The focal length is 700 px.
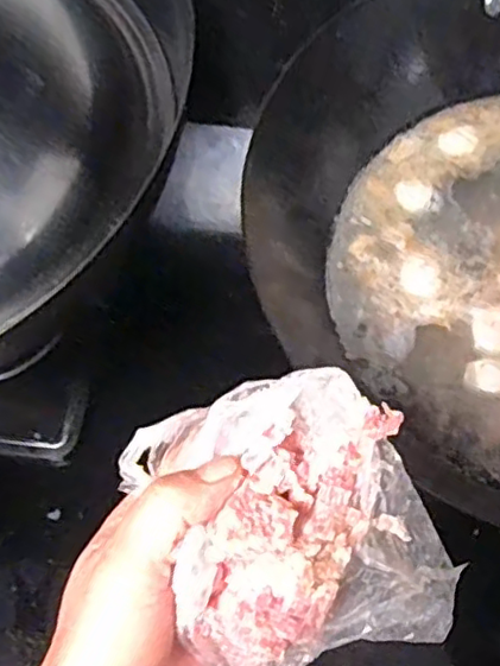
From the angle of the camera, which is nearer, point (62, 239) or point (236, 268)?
point (62, 239)

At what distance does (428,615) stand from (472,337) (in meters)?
0.248

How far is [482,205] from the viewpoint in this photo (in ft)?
1.615

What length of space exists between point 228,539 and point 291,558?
0.022 m

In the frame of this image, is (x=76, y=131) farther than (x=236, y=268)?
No

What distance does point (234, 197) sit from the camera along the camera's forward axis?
24.13 inches

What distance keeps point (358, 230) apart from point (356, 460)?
0.276 meters

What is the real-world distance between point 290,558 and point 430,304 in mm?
271

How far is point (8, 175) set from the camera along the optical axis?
1.406 ft

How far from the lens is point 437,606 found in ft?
0.733

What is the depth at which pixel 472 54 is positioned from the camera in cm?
52.9

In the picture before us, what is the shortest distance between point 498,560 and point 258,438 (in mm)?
290

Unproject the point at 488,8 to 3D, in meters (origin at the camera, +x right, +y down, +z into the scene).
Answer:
(0.165, -0.209, 0.522)

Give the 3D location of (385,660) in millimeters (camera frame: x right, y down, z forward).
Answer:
(93, 227, 444)

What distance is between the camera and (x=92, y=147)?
0.472m

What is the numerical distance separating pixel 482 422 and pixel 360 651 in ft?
0.598

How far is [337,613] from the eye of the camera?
0.222 meters

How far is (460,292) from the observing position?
0.456 metres

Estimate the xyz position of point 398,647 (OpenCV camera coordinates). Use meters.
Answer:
(0.103, 0.218, 0.447)

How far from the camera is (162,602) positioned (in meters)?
0.220
